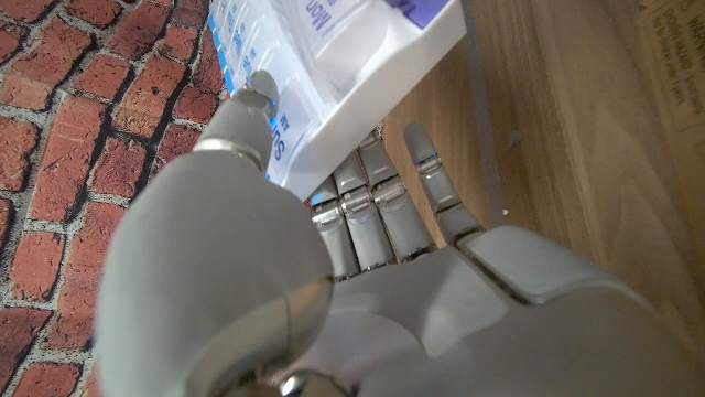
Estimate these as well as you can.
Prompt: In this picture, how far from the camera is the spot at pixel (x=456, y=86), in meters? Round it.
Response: 0.35 m.

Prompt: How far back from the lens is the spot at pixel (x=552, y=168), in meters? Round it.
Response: 0.21 m.

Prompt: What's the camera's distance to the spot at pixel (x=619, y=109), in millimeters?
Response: 176 mm.

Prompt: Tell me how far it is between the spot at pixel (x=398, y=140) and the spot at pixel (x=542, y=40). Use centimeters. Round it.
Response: 27 cm.

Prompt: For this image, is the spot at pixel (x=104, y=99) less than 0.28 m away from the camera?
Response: No.

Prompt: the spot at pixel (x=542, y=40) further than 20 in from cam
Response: No.

